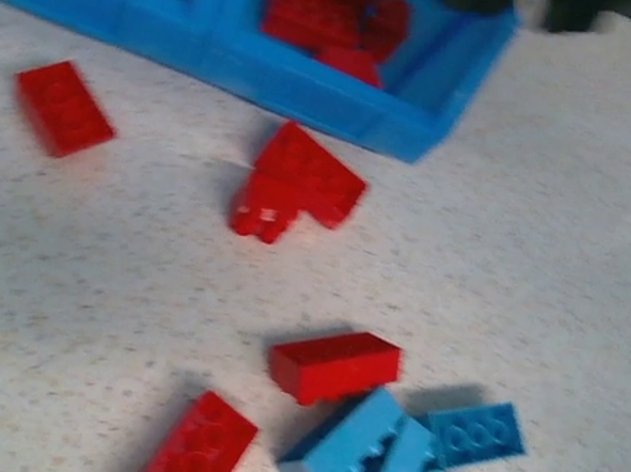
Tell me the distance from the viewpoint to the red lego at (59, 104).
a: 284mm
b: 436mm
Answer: a
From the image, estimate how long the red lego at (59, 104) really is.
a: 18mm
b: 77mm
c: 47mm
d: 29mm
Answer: c
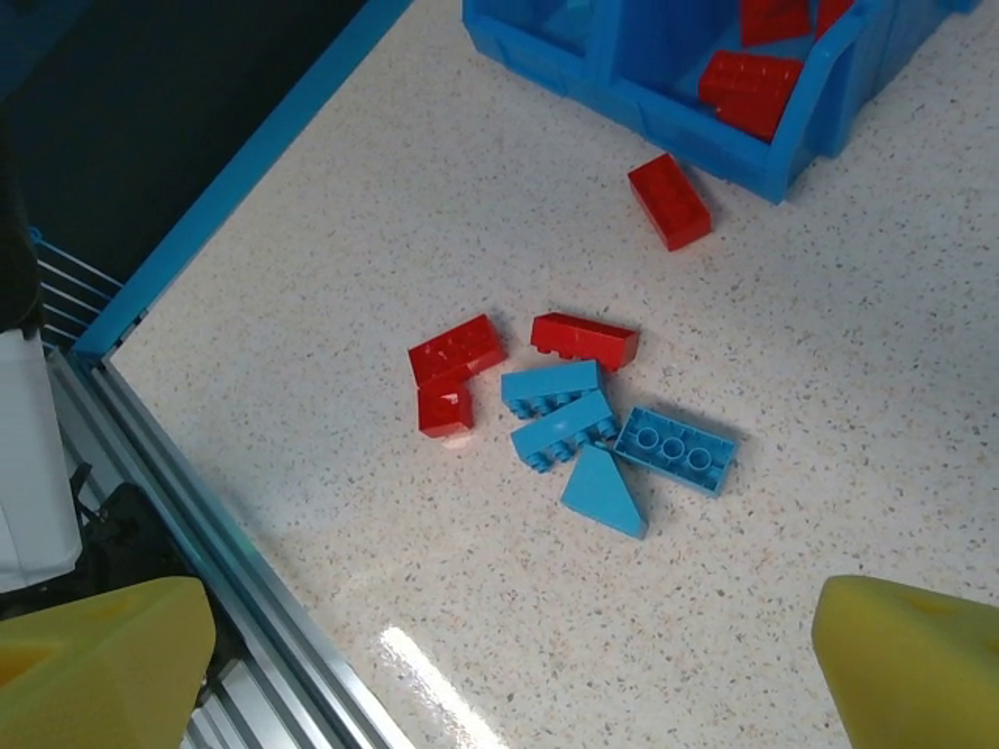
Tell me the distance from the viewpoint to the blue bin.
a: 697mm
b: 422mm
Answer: b
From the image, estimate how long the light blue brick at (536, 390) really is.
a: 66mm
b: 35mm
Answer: a
